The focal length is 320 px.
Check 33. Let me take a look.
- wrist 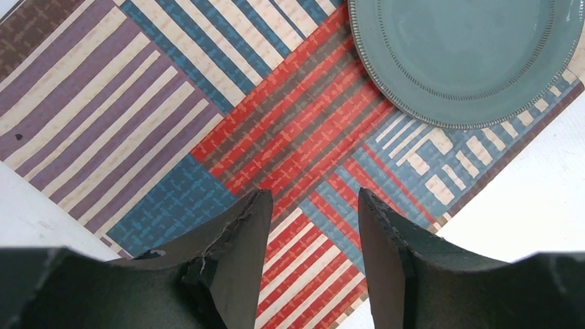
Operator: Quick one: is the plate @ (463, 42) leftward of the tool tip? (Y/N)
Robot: N
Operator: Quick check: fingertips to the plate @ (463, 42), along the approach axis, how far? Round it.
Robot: 19 centimetres
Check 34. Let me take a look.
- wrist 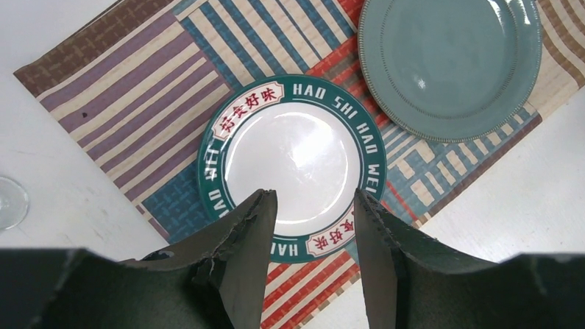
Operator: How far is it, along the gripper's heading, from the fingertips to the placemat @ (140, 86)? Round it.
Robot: 18 centimetres
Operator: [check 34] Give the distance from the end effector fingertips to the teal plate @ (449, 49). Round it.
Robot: 30 centimetres
